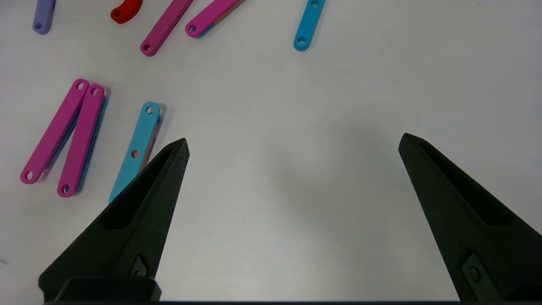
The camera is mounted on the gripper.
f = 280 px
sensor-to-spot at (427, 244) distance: 25 cm
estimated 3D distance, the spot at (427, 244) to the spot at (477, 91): 17 cm
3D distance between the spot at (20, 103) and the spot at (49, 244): 17 cm
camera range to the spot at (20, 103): 33 cm
